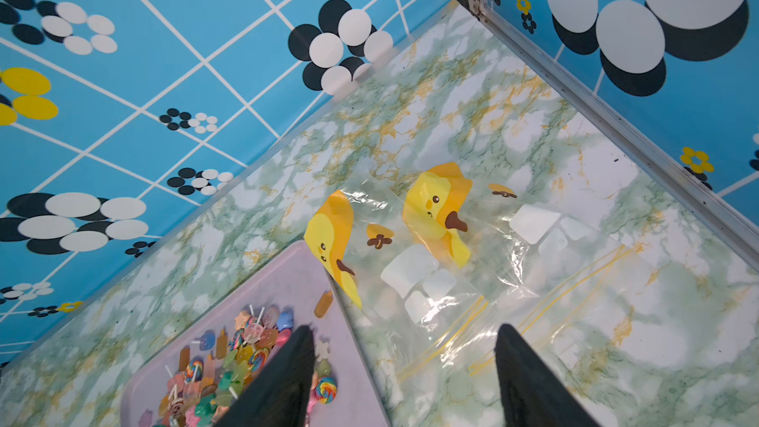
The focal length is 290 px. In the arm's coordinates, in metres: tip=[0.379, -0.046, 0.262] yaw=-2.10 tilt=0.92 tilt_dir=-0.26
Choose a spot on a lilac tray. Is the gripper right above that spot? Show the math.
Lilac tray: pixel (291, 282)
Going straight down, the gripper lands at: (473, 322)
Offset right in the image ≈ -0.240 m
Offset up in the image ≈ 0.042 m
Image right, in the arm's axes = (cos(yaw), sin(yaw)) = (cos(-2.10), sin(-2.10)) = (-0.505, -0.863)
Image up, in the arm's axes = (-sin(yaw), cos(yaw)) = (0.863, -0.505)
Move = offset right * image right + offset up * image up = -0.240 * (-0.505, -0.863) + 0.042 * (0.863, -0.505) = (0.157, 0.186) m
New position = tip + move = (0.379, -0.046) + (0.157, 0.186) = (0.536, 0.140) m
Distance to move = sqrt(0.157^2 + 0.186^2) = 0.243 m
Lined up (within 0.02 m)? 0.243 >= 0.02, so no
